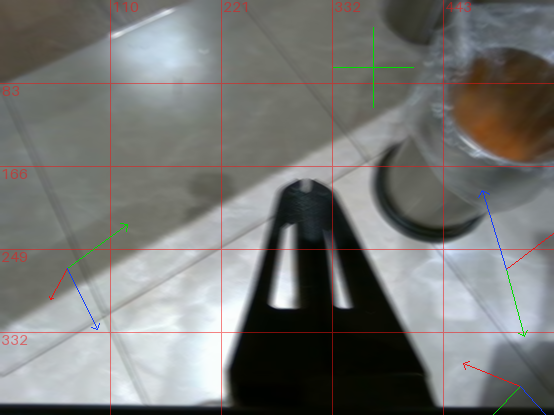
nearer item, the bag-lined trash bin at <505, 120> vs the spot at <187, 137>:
the bag-lined trash bin at <505, 120>
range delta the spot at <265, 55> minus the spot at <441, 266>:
19.1 cm
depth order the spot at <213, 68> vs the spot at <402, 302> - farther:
the spot at <213, 68>
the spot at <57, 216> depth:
76.1 cm
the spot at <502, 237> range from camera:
76.2 cm
